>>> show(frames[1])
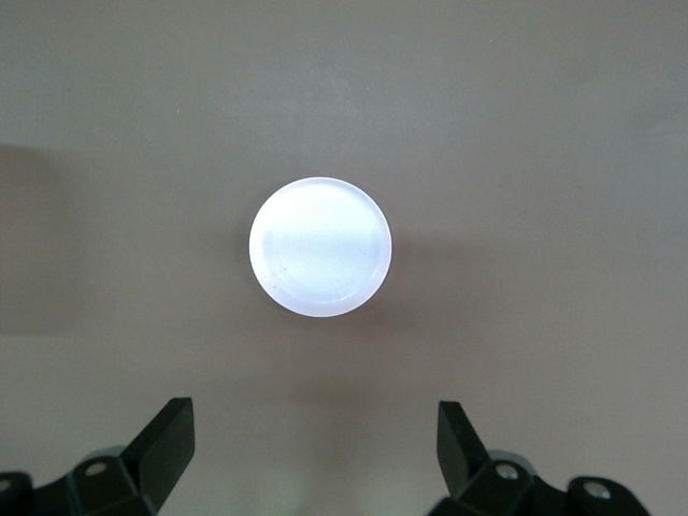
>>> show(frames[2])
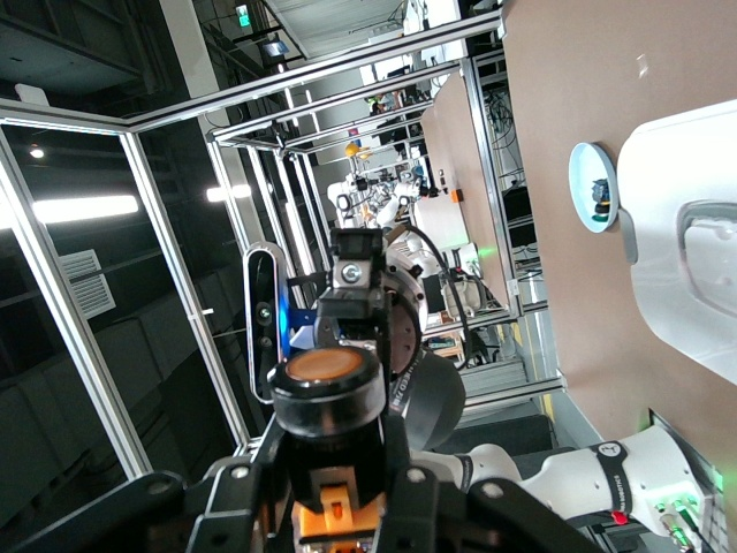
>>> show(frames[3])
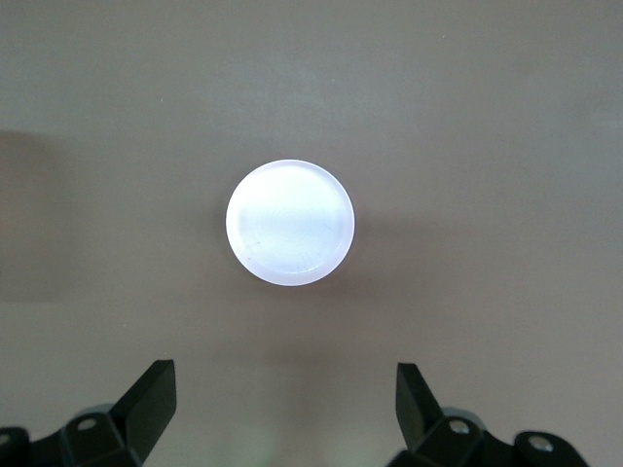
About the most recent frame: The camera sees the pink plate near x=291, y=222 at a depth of fifty-six centimetres.
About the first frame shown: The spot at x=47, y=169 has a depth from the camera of fifty-four centimetres.
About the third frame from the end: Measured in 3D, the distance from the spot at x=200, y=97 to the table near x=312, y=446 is fifty-one centimetres.
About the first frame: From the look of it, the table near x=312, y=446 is sixty-two centimetres from the camera.
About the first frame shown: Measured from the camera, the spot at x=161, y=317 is fifty-eight centimetres away.
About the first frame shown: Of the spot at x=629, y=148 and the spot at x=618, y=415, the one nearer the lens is the spot at x=629, y=148.
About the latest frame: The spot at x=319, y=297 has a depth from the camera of fifty-nine centimetres.
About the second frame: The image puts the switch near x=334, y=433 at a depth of thirteen centimetres.
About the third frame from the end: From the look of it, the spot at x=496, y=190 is fifty-four centimetres from the camera.
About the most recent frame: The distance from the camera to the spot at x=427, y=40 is fifty-one centimetres.
